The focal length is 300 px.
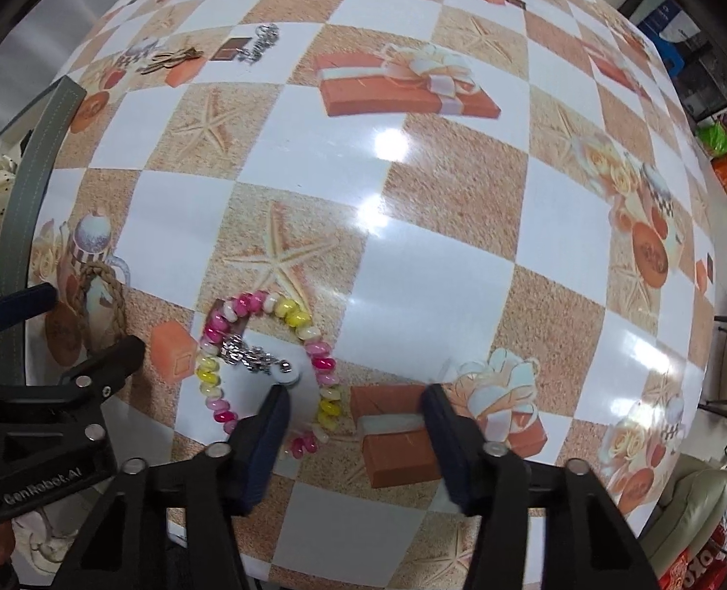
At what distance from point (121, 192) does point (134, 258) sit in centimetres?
4.7

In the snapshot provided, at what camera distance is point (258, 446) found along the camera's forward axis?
7.4 cm

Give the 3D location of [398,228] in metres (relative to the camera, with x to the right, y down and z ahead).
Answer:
(0.015, -0.029, 0.125)

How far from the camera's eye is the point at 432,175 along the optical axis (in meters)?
0.127

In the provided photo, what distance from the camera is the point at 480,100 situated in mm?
131

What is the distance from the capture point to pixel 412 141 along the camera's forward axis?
128 millimetres

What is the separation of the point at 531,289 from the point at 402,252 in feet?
0.211

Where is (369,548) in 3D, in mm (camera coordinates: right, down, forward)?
(4, 128, 111)

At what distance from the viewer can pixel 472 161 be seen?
0.128m

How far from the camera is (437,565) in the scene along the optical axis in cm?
11.1

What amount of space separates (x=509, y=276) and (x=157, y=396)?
0.581 feet

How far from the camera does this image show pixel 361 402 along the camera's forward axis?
118 mm

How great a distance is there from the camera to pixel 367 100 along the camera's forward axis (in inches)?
5.06

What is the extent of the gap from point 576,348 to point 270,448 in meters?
0.147

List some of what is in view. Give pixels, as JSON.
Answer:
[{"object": "pink-and-yellow bead bracelet", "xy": [324, 364]}]

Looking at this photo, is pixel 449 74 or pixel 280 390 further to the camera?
pixel 449 74
